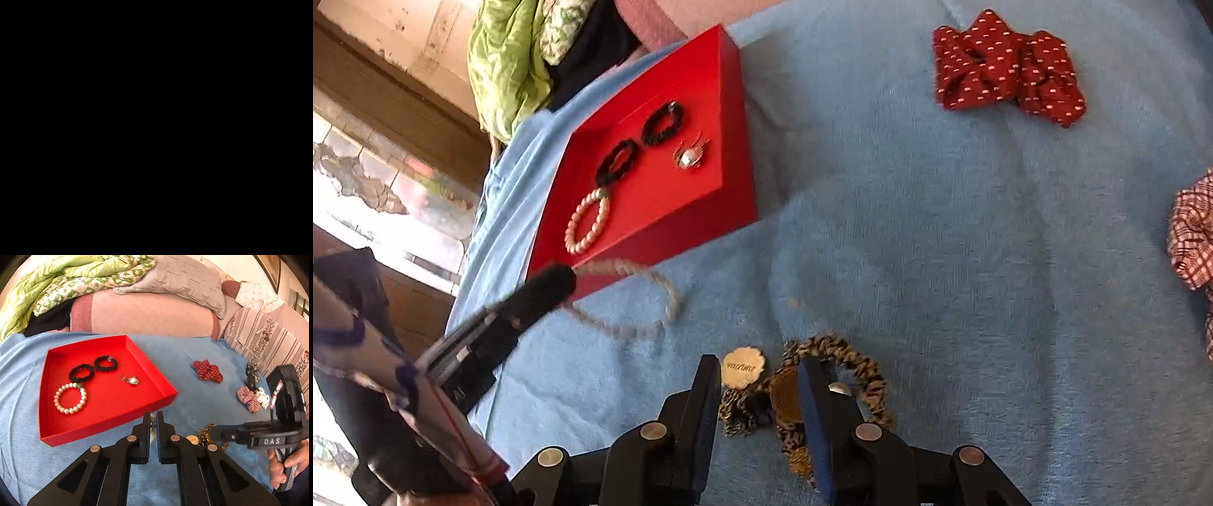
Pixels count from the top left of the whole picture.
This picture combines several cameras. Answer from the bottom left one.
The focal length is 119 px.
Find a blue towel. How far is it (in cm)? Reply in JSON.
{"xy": [183, 347], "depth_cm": 43.0}
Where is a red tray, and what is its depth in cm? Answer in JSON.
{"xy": [115, 405], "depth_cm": 19.7}
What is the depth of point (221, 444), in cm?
17.6
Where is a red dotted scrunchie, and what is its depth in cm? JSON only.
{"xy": [207, 370], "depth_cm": 30.9}
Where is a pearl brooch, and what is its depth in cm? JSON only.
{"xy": [133, 380], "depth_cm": 23.7}
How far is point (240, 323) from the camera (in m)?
0.49
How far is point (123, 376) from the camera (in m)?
0.25
